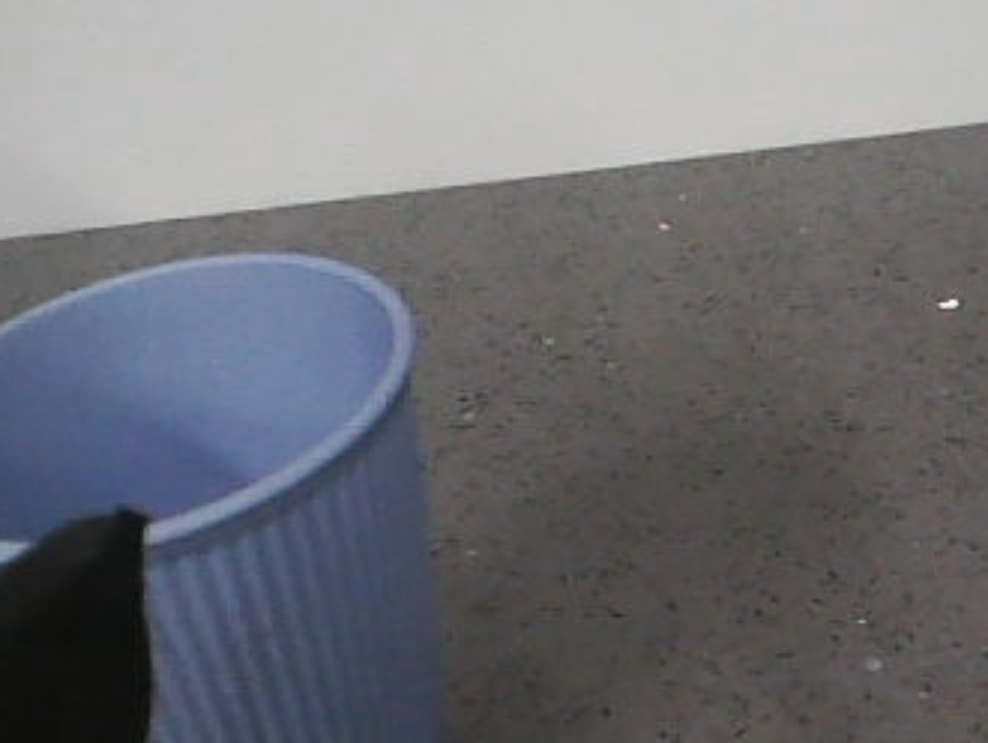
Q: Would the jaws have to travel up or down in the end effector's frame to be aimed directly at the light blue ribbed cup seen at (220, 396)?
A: It's down in the gripper's frame.
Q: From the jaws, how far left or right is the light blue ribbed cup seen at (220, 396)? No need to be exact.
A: 9 cm to the left, roughly.
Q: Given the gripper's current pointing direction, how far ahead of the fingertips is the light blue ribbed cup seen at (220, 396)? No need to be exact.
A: Around 15 cm to go.
